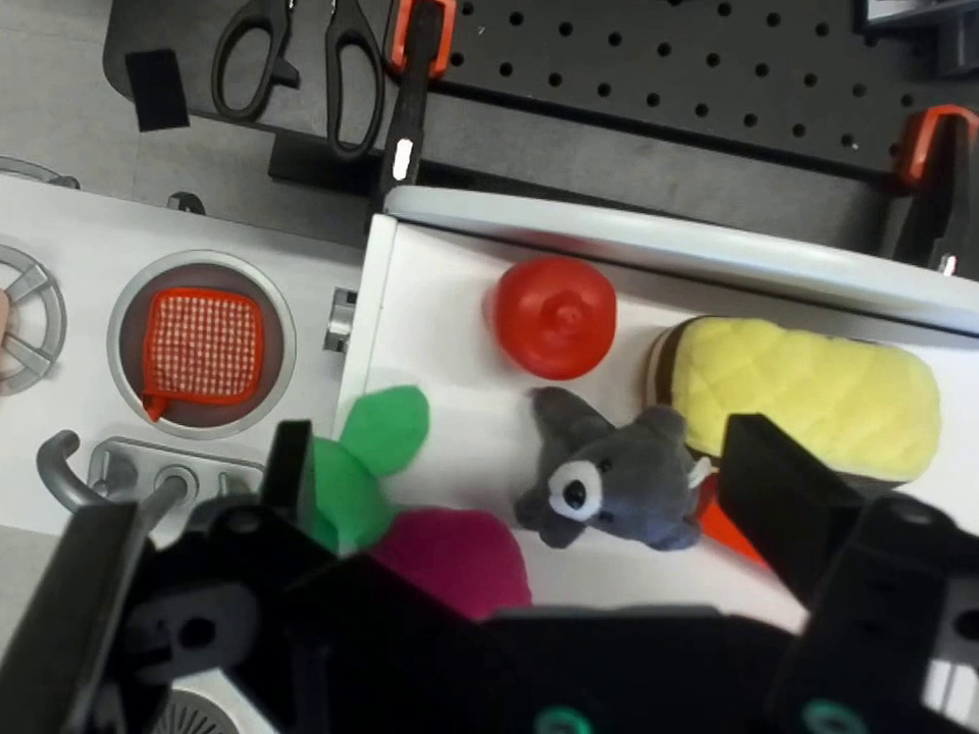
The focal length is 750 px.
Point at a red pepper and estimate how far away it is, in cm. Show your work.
Pixel: (556, 317)
Opposite edges: (492, 318), (616, 318)
Size in pixels = 616 - 492 = 124 px
Physical size: about 3.8 cm
Depth = focal length * physical size / size in pixels = 750 * 3.8 / 124 = 23.0 cm
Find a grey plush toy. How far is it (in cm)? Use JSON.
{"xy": [615, 483], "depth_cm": 22.8}
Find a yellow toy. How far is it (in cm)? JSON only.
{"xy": [806, 397], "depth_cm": 22.7}
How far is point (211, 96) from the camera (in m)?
0.388
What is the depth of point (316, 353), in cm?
66.3
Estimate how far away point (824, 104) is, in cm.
38.2
